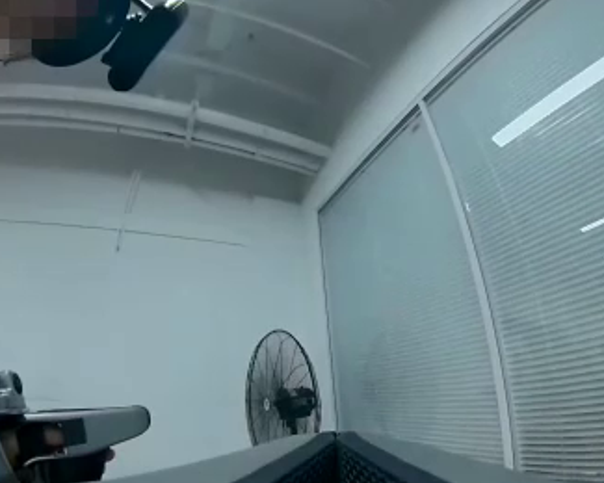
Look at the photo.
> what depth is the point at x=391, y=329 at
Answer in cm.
roughly 115.7 cm
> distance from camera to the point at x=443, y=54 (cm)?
roughly 101.6 cm
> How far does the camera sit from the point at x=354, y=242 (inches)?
roughly 59.0 in
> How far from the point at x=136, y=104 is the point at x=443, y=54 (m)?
roughly 1.511 m
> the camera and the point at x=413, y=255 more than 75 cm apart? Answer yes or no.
yes
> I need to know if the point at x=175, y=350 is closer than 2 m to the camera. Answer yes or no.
yes
